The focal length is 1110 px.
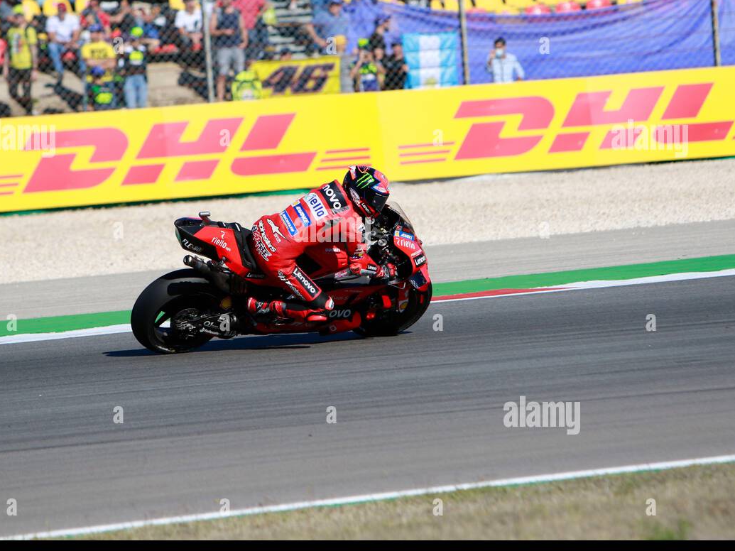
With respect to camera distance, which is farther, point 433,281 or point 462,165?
point 462,165

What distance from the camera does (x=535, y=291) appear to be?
10730mm

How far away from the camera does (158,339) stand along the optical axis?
8.79 m

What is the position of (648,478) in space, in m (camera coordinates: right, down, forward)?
(1.41, 1.02, 5.64)

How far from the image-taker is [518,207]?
14.9m

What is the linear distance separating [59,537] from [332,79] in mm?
12119

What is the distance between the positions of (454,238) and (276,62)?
4.48m

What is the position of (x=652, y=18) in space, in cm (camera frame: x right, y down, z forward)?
(441, -397, 1731)

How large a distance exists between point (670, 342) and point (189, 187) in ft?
28.9

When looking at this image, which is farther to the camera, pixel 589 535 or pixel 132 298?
pixel 132 298

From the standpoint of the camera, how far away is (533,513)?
17.0 ft

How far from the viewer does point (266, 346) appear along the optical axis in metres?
9.19

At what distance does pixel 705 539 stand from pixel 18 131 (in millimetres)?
12383

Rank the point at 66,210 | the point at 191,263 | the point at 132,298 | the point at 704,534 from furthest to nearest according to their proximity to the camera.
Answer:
the point at 66,210 > the point at 132,298 > the point at 191,263 > the point at 704,534

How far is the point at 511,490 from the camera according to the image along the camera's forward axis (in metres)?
5.60

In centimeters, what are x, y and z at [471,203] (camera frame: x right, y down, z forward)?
(142, -99, 1529)

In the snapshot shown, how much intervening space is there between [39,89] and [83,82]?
2.83 ft

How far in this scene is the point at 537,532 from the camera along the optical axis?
4.90 m

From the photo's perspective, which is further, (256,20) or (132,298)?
(256,20)

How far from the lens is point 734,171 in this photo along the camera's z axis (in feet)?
53.3

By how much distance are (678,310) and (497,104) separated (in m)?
7.21

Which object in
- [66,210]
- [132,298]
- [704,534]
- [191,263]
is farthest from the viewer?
[66,210]

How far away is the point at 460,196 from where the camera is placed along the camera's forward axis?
15718 millimetres
